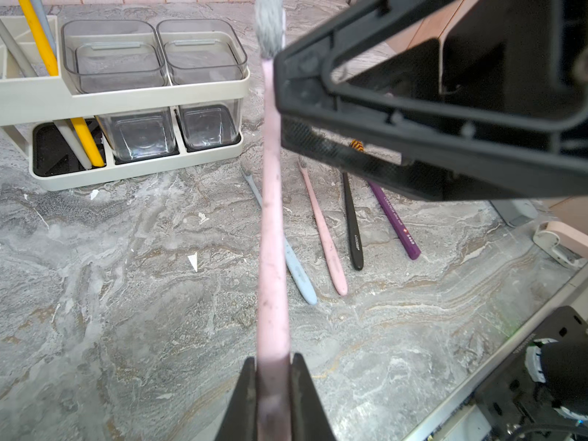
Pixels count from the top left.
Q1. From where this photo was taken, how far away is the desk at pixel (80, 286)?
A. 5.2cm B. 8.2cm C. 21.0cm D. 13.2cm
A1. C

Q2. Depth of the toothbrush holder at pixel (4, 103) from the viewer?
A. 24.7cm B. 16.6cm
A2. B

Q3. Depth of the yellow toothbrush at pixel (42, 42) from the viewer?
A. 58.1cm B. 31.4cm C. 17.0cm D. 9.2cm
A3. C

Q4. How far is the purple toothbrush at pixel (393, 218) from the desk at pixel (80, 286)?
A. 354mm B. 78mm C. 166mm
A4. A

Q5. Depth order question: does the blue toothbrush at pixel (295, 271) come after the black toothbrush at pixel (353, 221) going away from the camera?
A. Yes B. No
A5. B

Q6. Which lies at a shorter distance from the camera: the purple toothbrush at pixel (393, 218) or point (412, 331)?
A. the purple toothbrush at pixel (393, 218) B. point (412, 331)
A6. B

